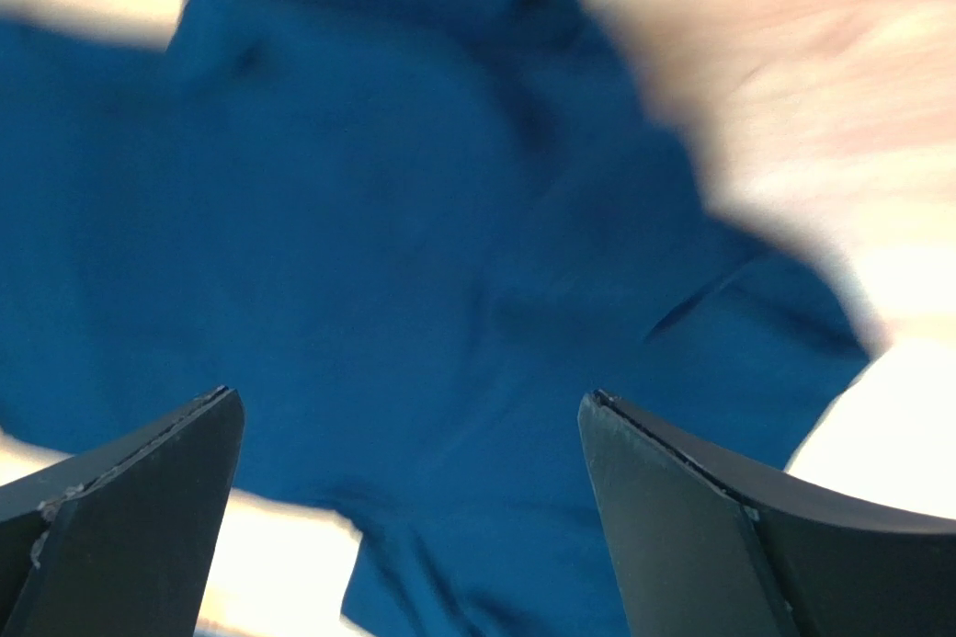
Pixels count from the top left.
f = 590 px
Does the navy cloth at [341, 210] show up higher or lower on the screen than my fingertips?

Higher

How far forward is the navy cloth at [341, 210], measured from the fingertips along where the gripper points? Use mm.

Roughly 175 millimetres

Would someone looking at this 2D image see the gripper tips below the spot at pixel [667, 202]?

Yes

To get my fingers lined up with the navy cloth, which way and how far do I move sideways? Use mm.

Left by 37 millimetres

